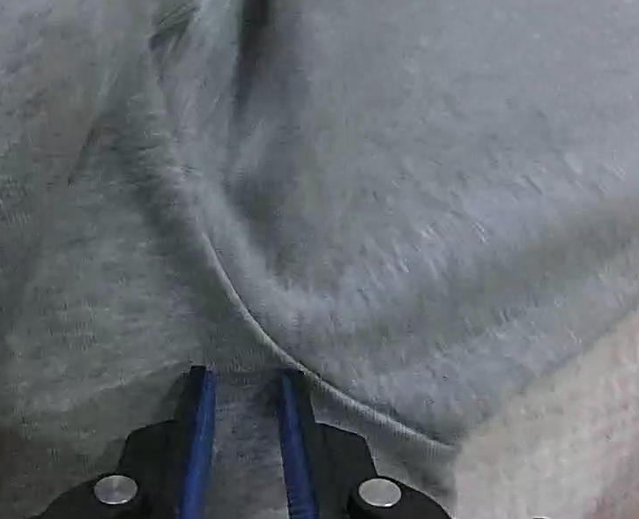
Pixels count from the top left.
Any idea how far the surface at 137,233 is from the point at 420,84?
About 8cm, straight-line.
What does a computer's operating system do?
It manages the computer's hardware and lets other programs run on it.
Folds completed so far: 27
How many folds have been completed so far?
27 folds have been completed so far.
depth of the point at 420,84
Around 13cm.
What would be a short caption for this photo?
Gripper over soft grey fabric
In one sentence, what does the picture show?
The picture shows a close view of rumpled grey fabric with the two fingers of a gripper in front of it.
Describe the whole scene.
Soft grey fabric with folds and a curved edge fills most of the view. Two black gripper fingers with blue inner faces reach in from the bottom, and a paler textured surface shows at the lower right.
